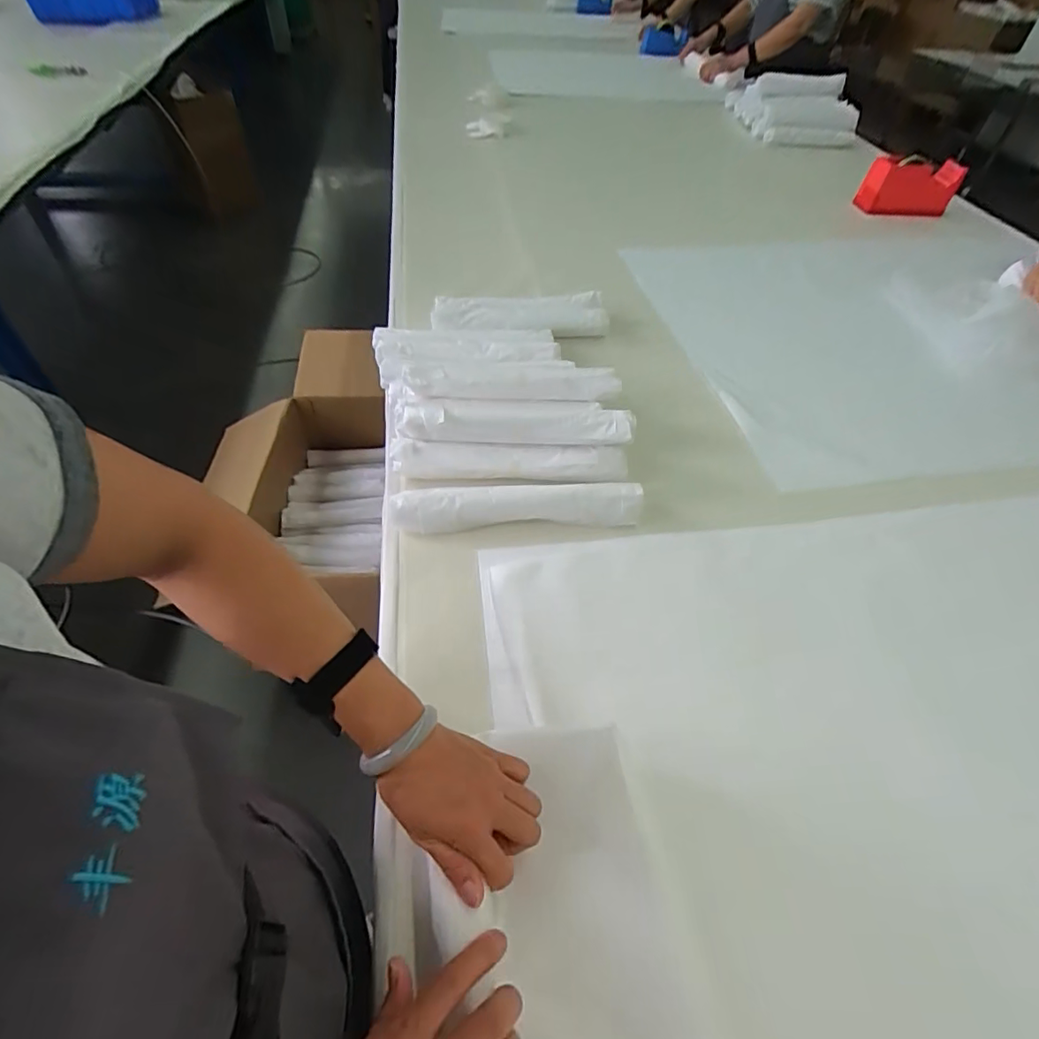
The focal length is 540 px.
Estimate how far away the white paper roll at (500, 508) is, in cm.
63.1
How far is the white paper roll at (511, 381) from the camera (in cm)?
71.7
